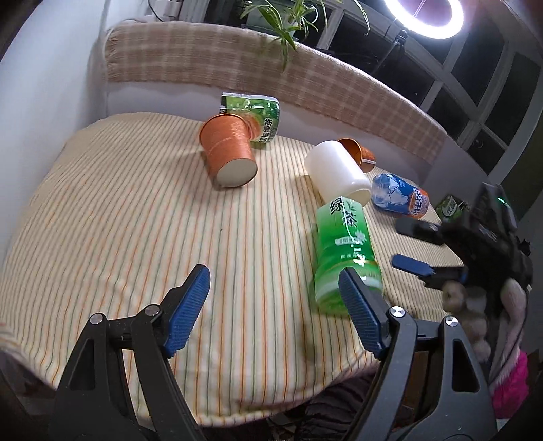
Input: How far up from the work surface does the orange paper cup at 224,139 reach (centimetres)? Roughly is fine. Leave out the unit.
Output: 6
